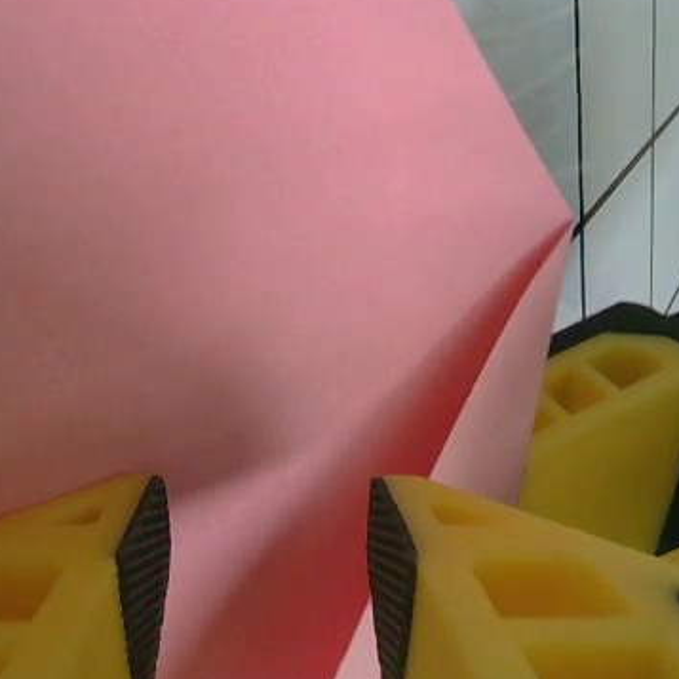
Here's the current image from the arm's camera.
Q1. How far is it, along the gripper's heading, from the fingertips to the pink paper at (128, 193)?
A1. 1.4 cm.

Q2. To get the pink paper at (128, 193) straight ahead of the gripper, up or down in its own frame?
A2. Up.

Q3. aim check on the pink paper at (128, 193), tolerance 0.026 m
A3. No.

